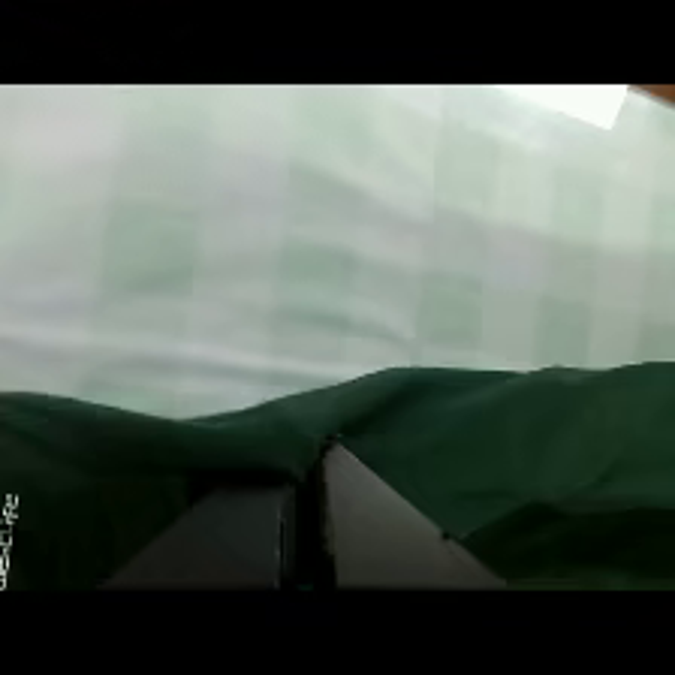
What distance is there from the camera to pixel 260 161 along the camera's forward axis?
0.33m

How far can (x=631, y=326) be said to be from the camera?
1.401 ft

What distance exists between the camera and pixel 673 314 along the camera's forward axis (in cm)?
44.2

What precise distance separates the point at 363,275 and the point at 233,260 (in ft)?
0.22

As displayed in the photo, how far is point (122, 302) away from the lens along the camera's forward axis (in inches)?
11.82

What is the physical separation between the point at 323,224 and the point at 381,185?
0.04 meters

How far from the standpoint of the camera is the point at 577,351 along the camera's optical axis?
0.41 m

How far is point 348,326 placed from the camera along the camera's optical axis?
345mm

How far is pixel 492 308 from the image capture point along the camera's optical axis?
0.38 metres

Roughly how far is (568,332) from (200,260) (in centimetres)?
21.4

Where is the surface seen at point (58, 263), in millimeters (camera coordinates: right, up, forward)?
(-102, 34, 290)

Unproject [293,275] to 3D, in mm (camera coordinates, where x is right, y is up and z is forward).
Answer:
(-10, 34, 334)

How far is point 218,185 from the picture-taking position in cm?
31.9

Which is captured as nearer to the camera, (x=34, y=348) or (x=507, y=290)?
(x=34, y=348)

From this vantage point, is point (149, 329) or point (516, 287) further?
point (516, 287)

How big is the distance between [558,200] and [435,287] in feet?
0.32

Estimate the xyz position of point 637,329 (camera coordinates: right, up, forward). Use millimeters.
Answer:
(191, 11, 429)

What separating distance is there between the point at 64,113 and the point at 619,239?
0.31 m

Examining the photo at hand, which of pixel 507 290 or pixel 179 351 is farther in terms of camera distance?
pixel 507 290

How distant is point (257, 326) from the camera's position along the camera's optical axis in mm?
326

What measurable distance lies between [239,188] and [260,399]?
9.5 centimetres
